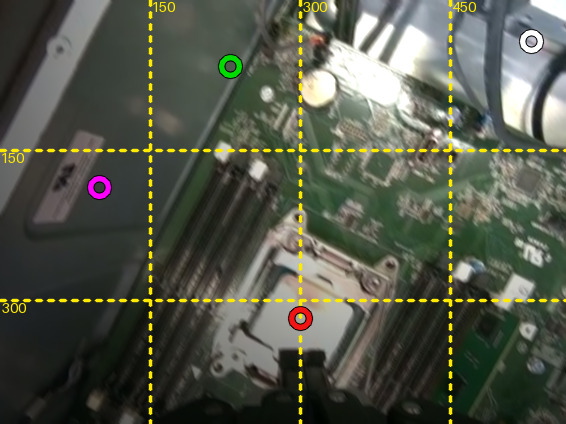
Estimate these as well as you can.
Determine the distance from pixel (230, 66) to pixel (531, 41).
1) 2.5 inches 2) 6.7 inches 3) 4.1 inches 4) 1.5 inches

2

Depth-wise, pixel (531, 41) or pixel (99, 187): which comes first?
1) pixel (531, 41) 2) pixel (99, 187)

2

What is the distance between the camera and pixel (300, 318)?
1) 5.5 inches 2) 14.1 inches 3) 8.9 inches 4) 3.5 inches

3

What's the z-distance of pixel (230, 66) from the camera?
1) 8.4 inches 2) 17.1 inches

1

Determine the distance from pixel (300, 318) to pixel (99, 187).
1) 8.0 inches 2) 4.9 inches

2

